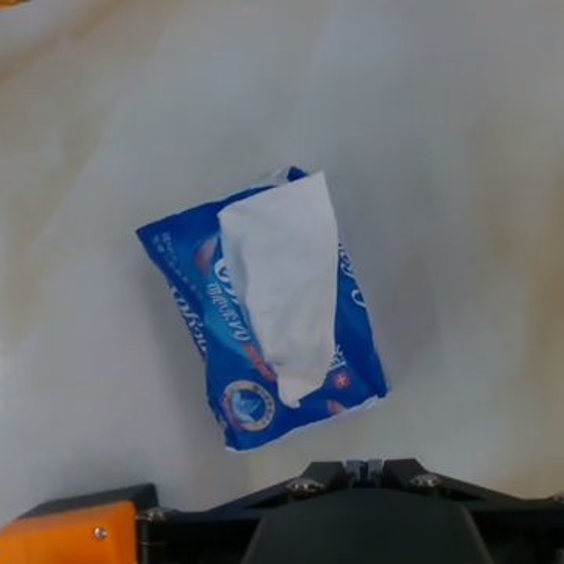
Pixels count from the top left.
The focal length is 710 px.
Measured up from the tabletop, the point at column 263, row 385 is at 5 centimetres.
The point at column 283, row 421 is 4 centimetres above the tabletop.
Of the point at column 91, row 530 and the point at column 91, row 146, the point at column 91, row 146 is lower.
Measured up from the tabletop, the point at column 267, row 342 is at 6 centimetres.
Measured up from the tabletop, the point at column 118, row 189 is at 0 centimetres.
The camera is 41 centimetres above the tabletop.
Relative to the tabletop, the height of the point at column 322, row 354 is 8 centimetres.
